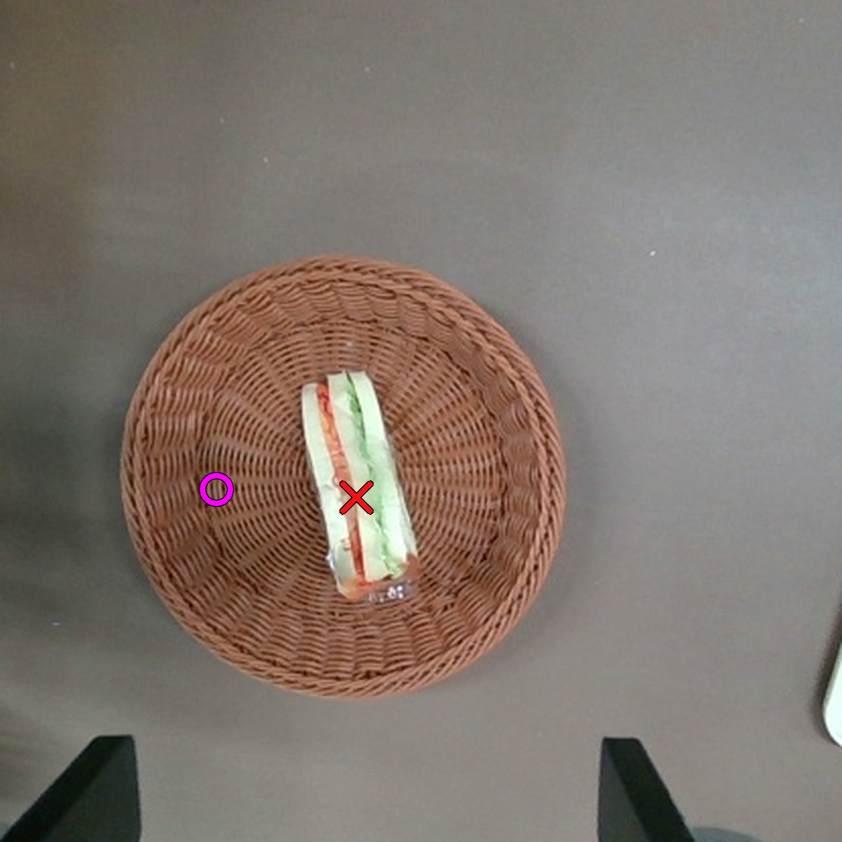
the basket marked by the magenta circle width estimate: 292 millimeters
